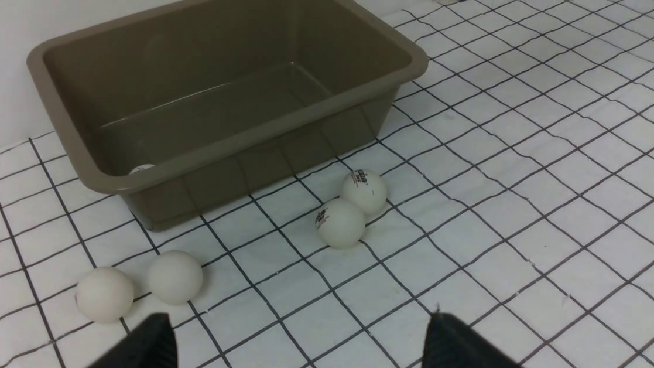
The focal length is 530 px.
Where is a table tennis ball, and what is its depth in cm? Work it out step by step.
Location: (105, 296)
Endpoints: (85, 275), (124, 314)
Span in pixels = √((124 − 85)² + (314 − 275)²) = 55 px
Physical span ≈ 3.8 cm
Distance from the camera = focal length × physical span / span in pixels = 530 × 3.8 / 55 = 36.6 cm
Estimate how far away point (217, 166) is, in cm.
39.8
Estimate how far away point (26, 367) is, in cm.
36.7
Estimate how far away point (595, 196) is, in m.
0.46
